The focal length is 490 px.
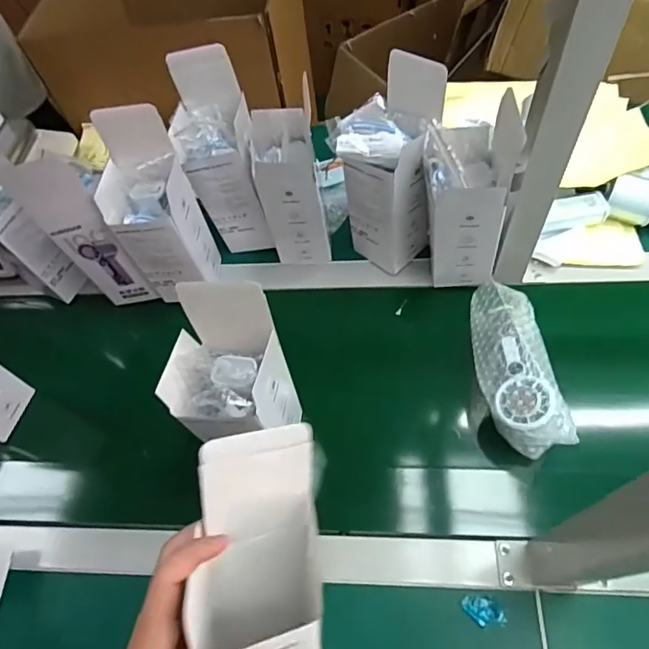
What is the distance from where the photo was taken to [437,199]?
49.9 cm

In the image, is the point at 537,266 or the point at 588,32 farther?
the point at 537,266

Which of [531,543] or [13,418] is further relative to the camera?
[13,418]

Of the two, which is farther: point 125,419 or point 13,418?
point 125,419

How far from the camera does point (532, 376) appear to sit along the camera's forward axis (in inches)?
19.47

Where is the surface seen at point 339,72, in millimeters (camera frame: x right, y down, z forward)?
(45, -784, 1532)

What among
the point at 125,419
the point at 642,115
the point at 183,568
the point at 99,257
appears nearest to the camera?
the point at 183,568

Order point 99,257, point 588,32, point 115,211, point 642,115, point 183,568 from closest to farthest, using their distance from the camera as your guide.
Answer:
point 183,568 < point 588,32 < point 115,211 < point 99,257 < point 642,115

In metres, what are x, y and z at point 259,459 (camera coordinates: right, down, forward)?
(-0.040, 0.083, 0.303)

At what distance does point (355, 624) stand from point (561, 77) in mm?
550

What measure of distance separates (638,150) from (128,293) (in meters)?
0.71

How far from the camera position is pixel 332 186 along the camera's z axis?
0.70 metres

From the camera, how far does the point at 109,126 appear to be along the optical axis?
506 millimetres

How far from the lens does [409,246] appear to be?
0.63 m

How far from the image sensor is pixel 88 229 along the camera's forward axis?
1.796ft

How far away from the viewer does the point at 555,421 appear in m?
0.46

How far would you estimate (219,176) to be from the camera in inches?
23.28

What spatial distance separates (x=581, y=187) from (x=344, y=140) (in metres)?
0.34

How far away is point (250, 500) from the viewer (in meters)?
0.31

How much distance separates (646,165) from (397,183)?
1.199 feet

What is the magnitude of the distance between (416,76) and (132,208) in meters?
0.34

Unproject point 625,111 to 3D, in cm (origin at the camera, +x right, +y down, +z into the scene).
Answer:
(44.0, -31.1, 72.0)

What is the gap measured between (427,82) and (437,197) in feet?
0.37
